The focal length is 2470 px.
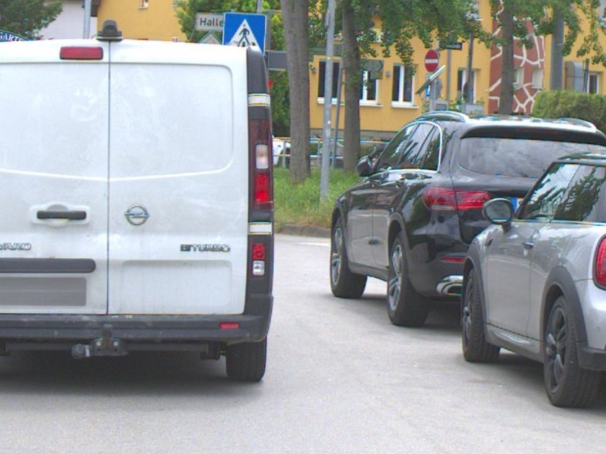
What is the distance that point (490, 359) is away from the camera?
16.1m

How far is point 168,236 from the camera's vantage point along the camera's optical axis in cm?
1304

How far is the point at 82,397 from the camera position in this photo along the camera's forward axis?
13258mm

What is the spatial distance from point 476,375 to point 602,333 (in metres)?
2.15

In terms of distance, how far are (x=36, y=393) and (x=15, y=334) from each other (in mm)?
766

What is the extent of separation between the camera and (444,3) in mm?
49990

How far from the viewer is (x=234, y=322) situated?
13.1 meters

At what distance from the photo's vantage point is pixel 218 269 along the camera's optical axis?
13.1 metres

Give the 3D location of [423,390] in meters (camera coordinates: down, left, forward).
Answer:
(0.93, -0.69, 14.27)

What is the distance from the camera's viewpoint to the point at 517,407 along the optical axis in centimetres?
1354

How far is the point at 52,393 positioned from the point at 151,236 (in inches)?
42.2

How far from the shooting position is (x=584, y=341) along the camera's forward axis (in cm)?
1347

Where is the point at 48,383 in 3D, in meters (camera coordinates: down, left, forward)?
(0.87, 1.43, 13.92)

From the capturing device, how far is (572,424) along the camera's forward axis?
1286cm

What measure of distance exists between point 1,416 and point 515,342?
13.6 feet

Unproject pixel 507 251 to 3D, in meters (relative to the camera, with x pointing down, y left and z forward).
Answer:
(0.15, -1.28, 15.64)
